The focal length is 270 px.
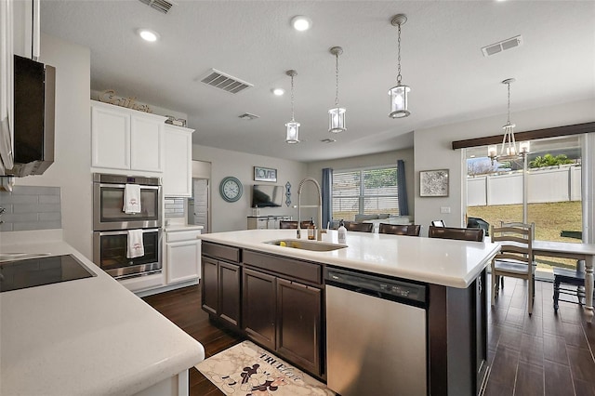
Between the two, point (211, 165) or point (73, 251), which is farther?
point (211, 165)

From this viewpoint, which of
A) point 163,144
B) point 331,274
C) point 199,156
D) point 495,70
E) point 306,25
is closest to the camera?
point 331,274

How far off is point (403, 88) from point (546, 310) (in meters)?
3.06

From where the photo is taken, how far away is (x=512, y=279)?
428 cm

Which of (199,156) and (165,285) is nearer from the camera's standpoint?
(165,285)

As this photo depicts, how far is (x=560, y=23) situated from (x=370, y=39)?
1510mm

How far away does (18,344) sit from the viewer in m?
0.62

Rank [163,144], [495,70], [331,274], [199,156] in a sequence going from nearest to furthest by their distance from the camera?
[331,274]
[495,70]
[163,144]
[199,156]

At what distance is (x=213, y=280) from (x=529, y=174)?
518 cm

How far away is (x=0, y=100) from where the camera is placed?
38 centimetres

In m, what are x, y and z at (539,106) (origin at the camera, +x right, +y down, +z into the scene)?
(3.64, -1.37, 4.03)

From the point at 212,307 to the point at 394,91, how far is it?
8.43 feet

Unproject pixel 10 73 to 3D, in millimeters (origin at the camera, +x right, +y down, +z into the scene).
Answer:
(-568, -246, 531)

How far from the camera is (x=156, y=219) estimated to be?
342 centimetres

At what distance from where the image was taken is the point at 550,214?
4.26 meters

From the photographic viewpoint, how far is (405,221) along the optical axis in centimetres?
574

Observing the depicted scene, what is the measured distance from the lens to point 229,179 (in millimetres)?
7152

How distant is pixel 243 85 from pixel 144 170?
161 cm

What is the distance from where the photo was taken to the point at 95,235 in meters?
2.88

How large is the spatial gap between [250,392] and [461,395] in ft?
4.04

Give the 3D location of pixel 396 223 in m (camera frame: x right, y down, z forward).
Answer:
(2.00, 0.52, 5.43)

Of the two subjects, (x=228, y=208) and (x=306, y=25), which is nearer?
(x=306, y=25)

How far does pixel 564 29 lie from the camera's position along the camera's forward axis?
226 centimetres
